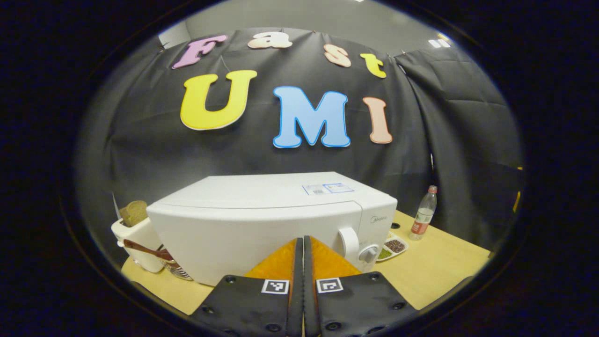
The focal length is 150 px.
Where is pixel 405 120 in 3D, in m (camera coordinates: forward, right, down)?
(0.770, 0.727, -0.404)

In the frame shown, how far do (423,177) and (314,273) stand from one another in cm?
111.9

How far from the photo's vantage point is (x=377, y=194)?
0.249 metres

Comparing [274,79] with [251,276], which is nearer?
[251,276]

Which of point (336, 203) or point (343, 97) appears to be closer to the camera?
point (336, 203)

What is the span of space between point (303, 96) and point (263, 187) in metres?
0.527

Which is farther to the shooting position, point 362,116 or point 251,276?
point 362,116

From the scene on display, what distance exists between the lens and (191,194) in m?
0.233

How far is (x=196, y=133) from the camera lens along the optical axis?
47.6 centimetres

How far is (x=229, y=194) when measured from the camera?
251 mm

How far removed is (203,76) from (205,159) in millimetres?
463

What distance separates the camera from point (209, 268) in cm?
16.9

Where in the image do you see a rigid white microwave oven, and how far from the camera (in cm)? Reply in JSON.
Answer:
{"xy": [262, 220], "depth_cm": 16.8}

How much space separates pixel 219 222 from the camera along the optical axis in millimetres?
158

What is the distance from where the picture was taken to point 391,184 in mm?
734

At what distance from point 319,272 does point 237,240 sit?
0.133m

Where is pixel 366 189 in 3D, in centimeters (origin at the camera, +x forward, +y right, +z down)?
(28.0, 13.7, 3.9)

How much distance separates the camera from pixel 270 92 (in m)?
0.560
